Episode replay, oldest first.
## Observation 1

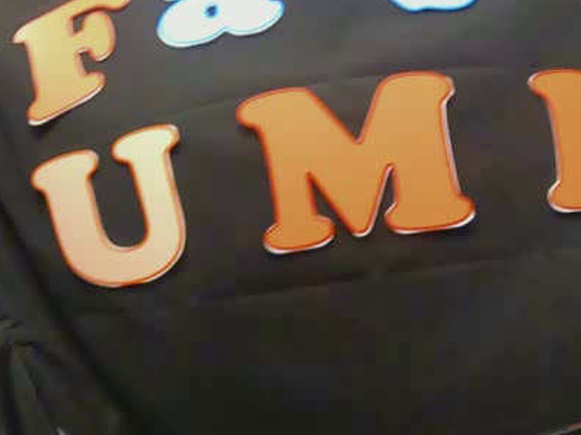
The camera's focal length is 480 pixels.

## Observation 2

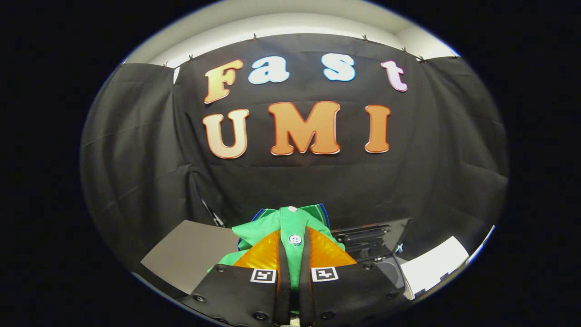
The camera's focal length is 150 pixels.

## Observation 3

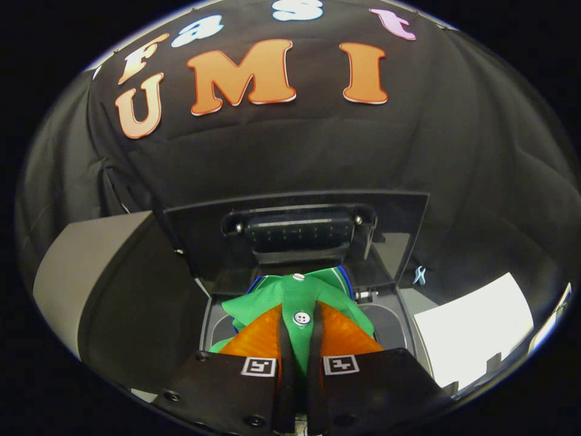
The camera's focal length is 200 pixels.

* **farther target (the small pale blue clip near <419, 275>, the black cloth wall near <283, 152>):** the small pale blue clip
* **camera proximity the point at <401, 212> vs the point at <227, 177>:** the point at <401, 212>
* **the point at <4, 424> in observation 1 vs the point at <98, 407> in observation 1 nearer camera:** the point at <4, 424> in observation 1
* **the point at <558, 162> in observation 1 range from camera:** 81.4 cm
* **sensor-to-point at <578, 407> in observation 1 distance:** 82.8 cm
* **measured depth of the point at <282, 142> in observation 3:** 65.9 cm
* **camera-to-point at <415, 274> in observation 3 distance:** 108.6 cm
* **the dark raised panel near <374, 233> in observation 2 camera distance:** 38.7 cm
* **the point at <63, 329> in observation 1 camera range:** 100.4 cm
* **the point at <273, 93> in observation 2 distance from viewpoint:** 72.5 cm
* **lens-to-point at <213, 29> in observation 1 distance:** 86.4 cm
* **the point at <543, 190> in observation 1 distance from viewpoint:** 82.0 cm
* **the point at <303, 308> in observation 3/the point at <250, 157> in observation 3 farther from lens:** the point at <250, 157> in observation 3
